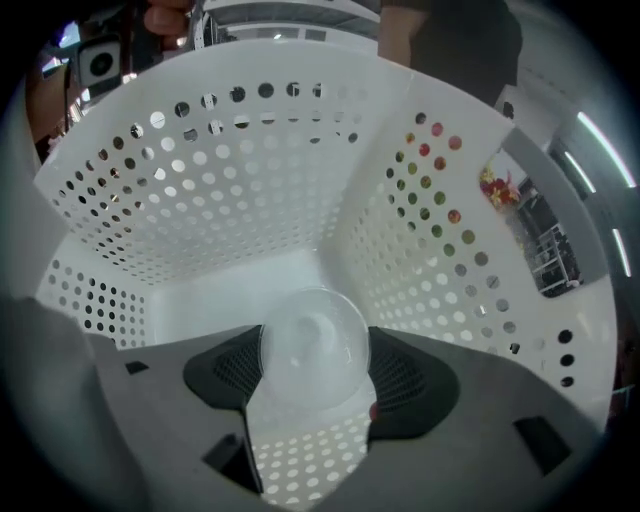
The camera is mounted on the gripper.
**Question:** distance from camera to the point at x=378, y=347, in mm?
**Answer:** About 75 mm.

